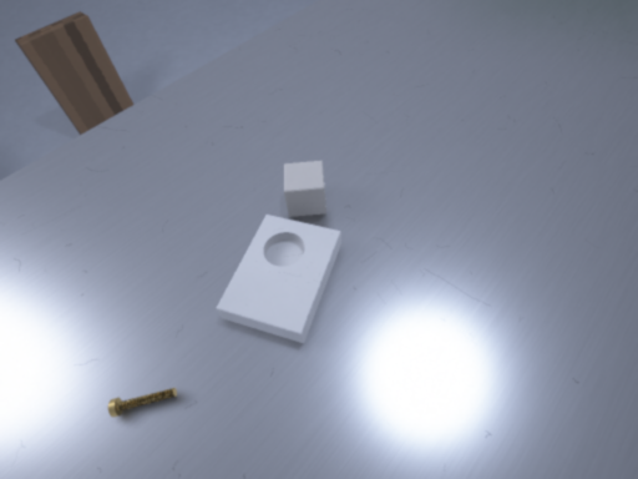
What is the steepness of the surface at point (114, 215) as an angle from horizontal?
0°
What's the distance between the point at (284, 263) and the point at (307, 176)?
6 cm
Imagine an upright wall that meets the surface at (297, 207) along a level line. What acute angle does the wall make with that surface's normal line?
90°
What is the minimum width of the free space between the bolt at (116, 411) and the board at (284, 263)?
5 cm
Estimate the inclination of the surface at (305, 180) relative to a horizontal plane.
0°
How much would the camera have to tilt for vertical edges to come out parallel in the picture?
53°
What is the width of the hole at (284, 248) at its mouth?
3 cm
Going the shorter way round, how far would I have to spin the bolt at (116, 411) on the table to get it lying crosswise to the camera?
13°
